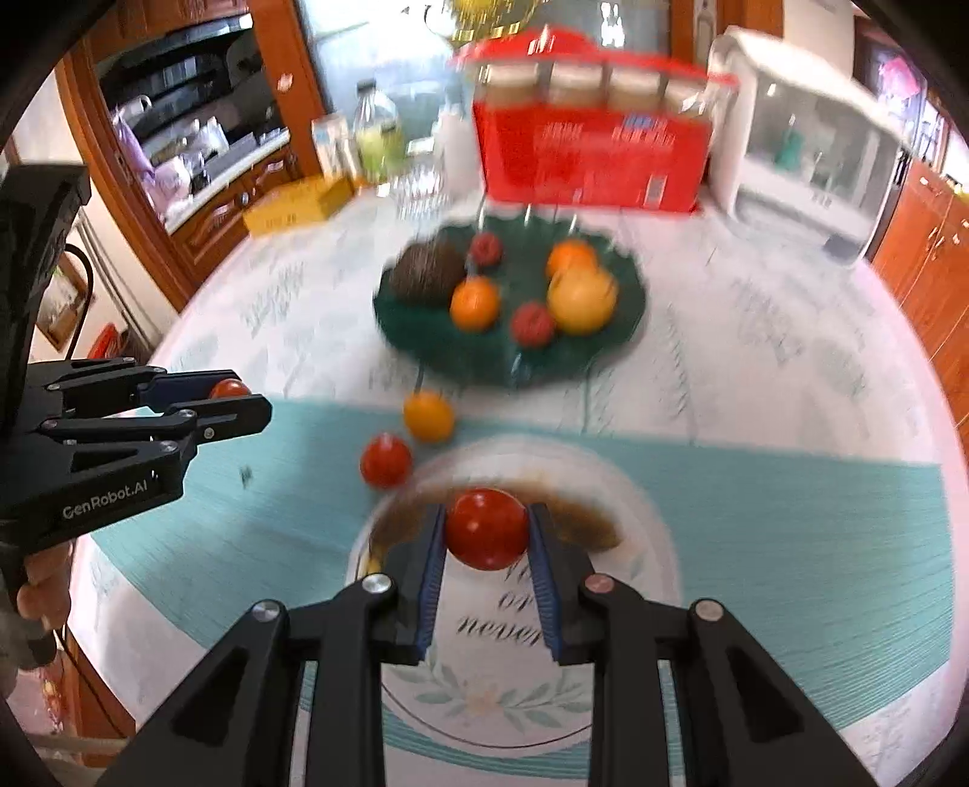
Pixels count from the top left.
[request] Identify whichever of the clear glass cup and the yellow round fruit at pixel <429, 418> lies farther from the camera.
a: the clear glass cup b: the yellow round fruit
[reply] a
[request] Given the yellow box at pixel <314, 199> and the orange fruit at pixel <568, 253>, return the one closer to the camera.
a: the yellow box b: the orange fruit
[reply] b
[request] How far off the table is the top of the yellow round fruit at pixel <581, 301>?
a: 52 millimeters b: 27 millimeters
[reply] a
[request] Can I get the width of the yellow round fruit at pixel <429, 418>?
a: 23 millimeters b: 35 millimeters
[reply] b
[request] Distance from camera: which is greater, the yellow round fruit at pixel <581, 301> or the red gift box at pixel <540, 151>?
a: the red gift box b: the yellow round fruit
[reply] a
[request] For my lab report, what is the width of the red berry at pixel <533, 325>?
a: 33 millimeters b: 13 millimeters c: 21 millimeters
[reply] a
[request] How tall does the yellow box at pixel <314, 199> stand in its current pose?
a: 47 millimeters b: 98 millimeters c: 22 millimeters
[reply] a
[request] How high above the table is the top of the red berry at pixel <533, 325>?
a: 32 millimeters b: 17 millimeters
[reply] a
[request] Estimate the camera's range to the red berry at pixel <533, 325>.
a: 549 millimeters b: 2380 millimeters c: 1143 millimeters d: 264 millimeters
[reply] d
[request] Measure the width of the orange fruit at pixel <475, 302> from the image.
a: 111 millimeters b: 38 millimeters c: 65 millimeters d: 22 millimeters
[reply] b
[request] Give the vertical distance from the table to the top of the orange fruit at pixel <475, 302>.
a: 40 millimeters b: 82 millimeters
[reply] a
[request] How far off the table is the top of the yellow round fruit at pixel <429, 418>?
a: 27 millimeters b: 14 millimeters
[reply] a
